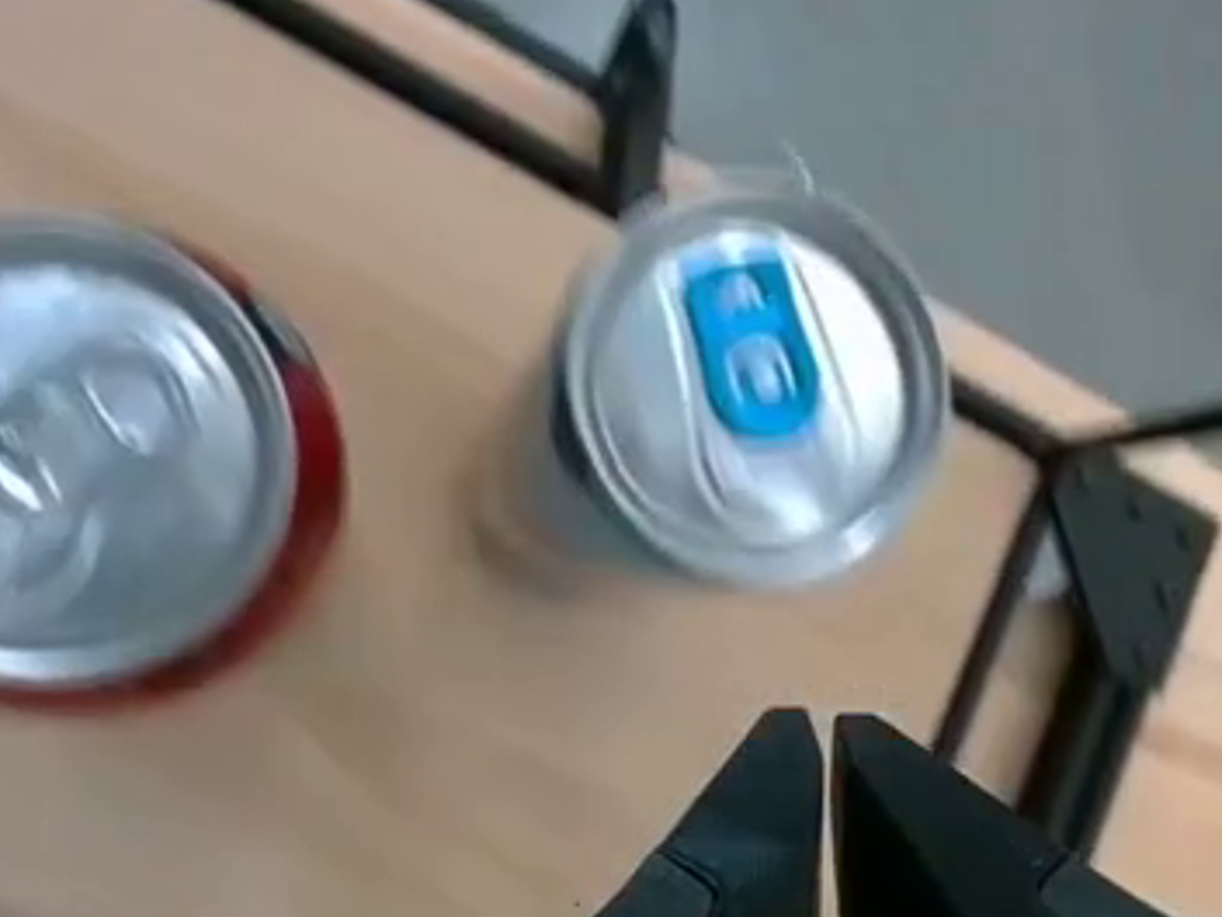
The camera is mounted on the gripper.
Prompt: How far from the camera would you say the blue-topped can at pixel (751, 376) is? Use mm. No need to be exact.
Response: 144

Prompt: Teleop here, how wide is the blue-topped can at pixel (751, 376) so I can set the jaws? Use mm. No need to be exact.
Response: 52

